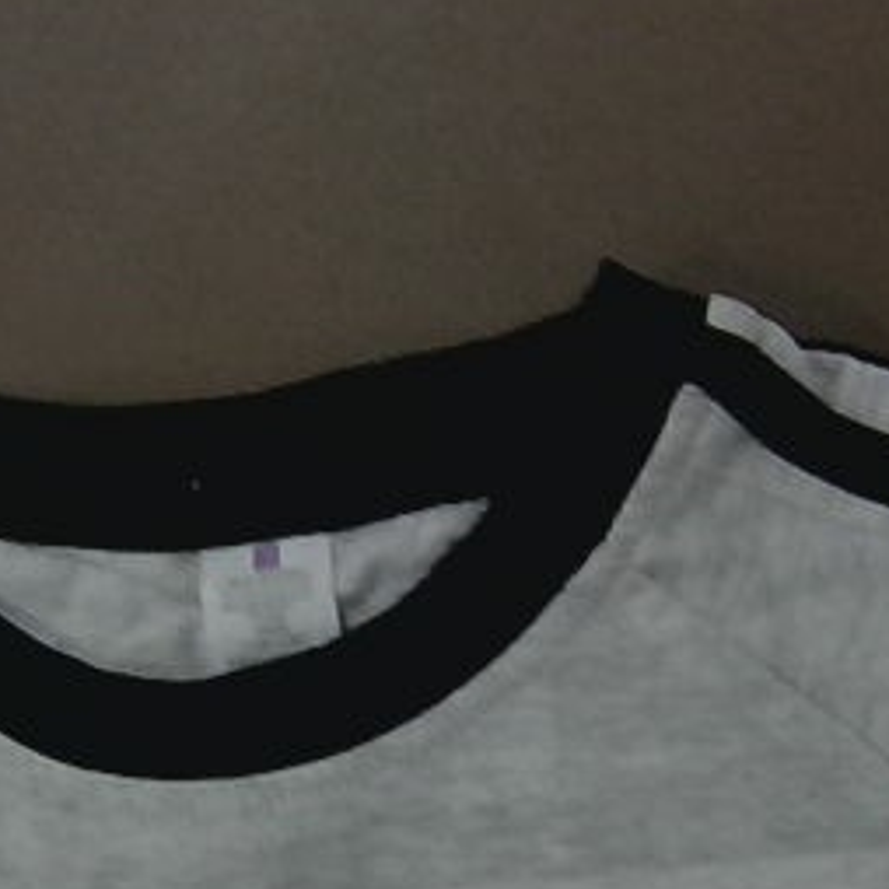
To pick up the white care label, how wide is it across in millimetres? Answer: My estimate is 25mm.
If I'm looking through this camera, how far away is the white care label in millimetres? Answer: 308mm from the camera.
